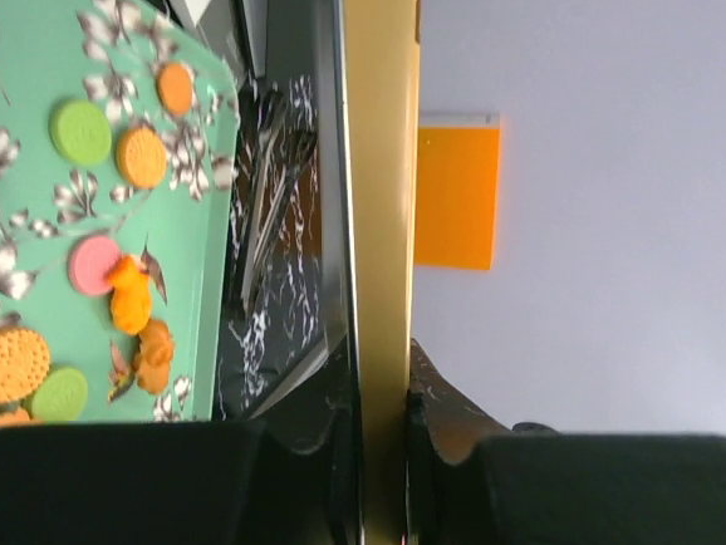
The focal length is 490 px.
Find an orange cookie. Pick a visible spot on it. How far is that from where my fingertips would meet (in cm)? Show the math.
Where the fingertips would meet: pixel (385, 338), depth ~ 14.9 cm
Orange cookie: pixel (19, 358), depth ~ 30.6 cm
Ahead = object depth - fingertip depth = 30.6 - 14.9 = 15.7 cm
Right of the fingertips ~ -23.3 cm
Down from the fingertips ~ 3.4 cm
Straight-line distance = sqrt(ahead**2 + right**2 + down**2) = sqrt(15.7**2 + (-23.3)**2 + 3.4**2) = 28.3 cm
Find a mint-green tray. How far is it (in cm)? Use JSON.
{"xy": [69, 34], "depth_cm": 33.4}
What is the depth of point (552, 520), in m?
0.03
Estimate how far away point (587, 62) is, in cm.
70.4
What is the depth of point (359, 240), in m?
0.08
